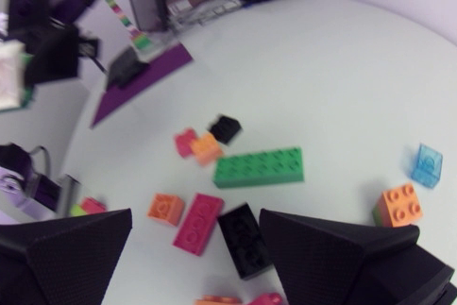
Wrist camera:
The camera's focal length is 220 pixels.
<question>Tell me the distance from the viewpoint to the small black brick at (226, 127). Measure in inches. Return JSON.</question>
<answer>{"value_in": 11}</answer>
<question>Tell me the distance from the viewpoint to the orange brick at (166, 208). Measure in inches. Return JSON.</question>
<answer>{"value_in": 9}</answer>
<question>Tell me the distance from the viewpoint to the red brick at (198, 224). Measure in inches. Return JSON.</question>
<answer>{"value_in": 8}</answer>
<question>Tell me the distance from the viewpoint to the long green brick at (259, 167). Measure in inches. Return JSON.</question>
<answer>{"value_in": 8}</answer>
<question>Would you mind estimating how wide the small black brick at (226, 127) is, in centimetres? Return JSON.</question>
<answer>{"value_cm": 4}</answer>
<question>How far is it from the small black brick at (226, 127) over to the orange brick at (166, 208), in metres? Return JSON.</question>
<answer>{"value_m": 0.12}</answer>
